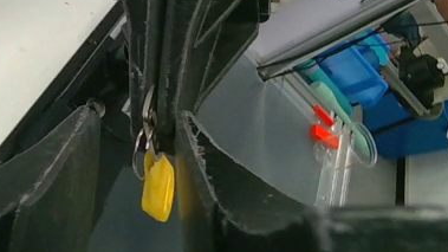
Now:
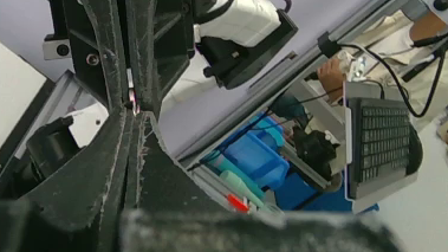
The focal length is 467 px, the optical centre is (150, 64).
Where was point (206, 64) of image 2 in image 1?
out of view
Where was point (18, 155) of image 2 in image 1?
[113, 35]
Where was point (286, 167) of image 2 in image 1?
[384, 88]
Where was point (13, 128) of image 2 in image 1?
[111, 8]
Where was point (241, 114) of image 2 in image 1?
[348, 27]
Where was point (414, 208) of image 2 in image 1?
out of view
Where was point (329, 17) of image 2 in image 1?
out of view
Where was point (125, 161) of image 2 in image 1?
on the gripper
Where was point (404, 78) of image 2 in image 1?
out of view
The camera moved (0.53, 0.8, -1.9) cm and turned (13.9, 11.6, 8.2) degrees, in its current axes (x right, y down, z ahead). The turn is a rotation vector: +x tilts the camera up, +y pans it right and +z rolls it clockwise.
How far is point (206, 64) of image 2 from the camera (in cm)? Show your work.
In image 1: out of view, so can't triangulate
Depth by eye ≈ 57.7 cm
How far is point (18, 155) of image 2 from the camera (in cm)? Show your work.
In image 1: (113, 35)
Lens distortion: small
With the camera's turn undone = (113, 35) rotated by (-13.9, -11.6, -8.2) degrees = (18, 163)
Parallax in y = 163 − 155 = 8 px, too small to triangulate
Depth by eye ≈ 70.3 cm
